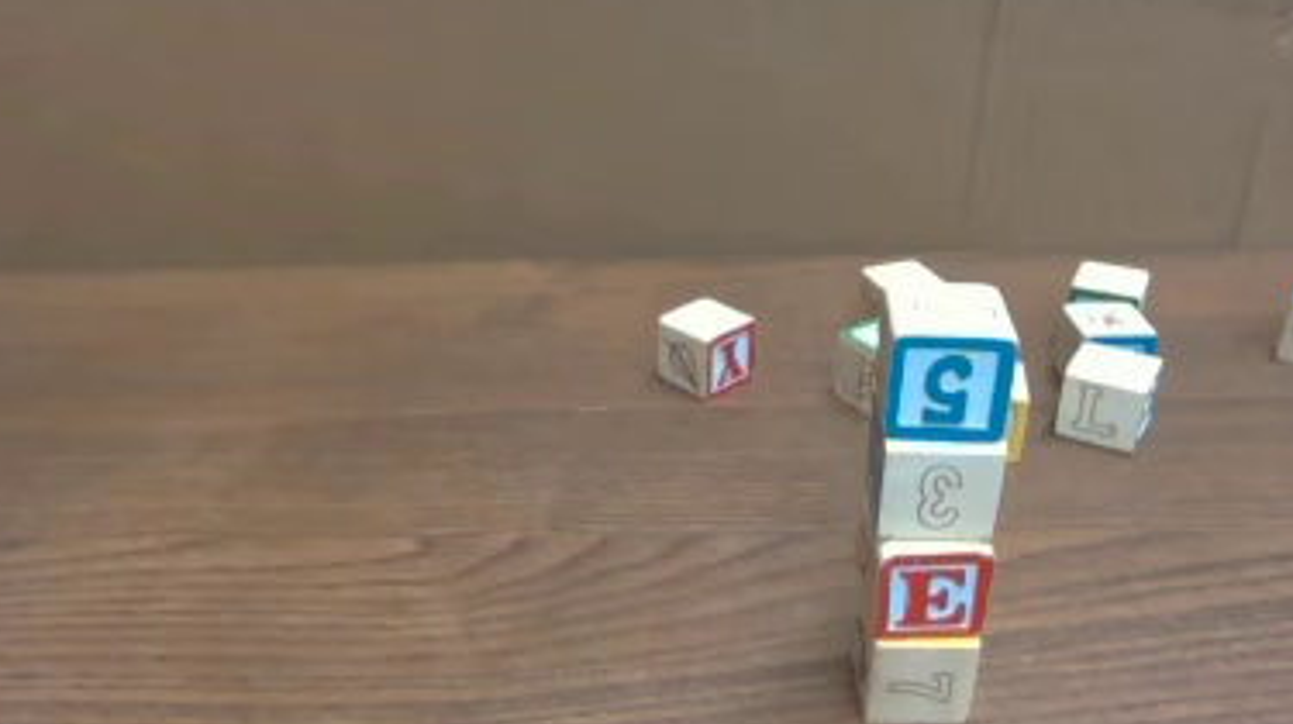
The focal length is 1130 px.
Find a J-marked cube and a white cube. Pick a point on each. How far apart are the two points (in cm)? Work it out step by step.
J-marked cube: at (712, 349), depth ≈ 47.0 cm
White cube: at (1115, 284), depth ≈ 49.7 cm
Gap across the image ≈ 18.5 cm
Depth gap = 49.7 − 47.0 = 2.7 cm
Distance = √(gap across the image² + depth gap²) = √(18.5² + 2.7²) = 18.7 cm
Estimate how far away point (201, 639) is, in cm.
36.1
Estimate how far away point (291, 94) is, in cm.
60.2
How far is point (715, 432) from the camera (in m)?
0.460
